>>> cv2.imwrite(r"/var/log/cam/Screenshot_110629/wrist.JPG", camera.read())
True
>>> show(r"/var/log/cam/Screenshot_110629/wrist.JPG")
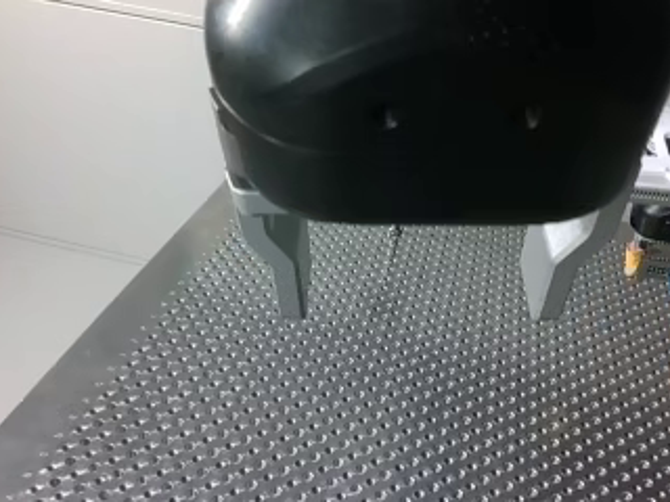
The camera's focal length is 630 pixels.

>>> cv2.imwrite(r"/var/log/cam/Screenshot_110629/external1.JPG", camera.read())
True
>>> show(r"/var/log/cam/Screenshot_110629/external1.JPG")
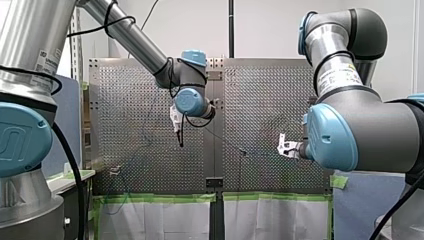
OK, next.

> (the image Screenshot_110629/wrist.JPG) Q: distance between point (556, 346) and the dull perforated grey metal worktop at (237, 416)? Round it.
Around 34 centimeters.
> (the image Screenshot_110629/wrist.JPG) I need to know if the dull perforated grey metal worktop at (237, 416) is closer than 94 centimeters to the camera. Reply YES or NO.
YES.
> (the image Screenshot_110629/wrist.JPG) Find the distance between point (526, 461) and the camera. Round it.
Around 54 centimeters.
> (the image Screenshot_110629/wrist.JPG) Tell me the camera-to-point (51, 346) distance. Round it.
Around 162 centimeters.
